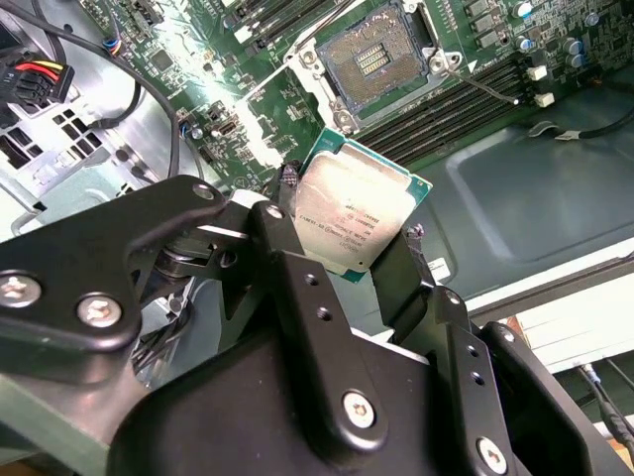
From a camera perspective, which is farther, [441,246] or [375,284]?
[441,246]

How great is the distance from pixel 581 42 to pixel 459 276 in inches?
6.90

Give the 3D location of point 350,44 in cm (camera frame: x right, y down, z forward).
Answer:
(2.2, -12.3, 25.1)

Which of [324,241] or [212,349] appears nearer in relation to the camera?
[324,241]

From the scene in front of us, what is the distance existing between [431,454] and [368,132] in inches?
9.70

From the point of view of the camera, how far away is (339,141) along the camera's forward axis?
14.3cm

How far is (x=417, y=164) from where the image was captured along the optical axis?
0.988 ft

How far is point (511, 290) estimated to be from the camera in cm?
17.8

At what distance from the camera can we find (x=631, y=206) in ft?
0.61

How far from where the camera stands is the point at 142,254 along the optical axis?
8.3cm

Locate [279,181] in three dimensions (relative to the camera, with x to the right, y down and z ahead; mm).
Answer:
(-13, -19, 140)

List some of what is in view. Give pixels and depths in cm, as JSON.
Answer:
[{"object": "flat silver-grey square cpu", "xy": [362, 212], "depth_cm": 14.7}]

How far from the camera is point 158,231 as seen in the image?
0.283ft

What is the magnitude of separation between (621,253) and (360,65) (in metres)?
0.18

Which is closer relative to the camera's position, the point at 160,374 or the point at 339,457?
the point at 339,457

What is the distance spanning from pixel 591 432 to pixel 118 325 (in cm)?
10.4

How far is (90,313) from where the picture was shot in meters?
0.06

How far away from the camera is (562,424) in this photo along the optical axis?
91 mm
